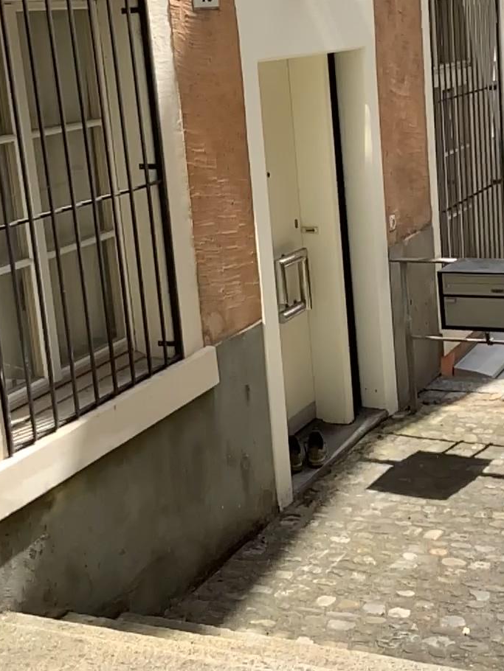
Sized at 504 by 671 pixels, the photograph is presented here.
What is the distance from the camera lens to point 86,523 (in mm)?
4159

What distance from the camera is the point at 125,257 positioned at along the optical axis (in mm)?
4730

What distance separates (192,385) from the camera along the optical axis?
15.2ft

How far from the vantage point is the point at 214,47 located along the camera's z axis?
15.5 feet

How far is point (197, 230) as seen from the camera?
475 centimetres

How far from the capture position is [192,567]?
4861mm

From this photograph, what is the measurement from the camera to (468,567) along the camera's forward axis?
4701mm

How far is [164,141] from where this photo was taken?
15.2 feet

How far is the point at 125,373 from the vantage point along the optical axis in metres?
4.60
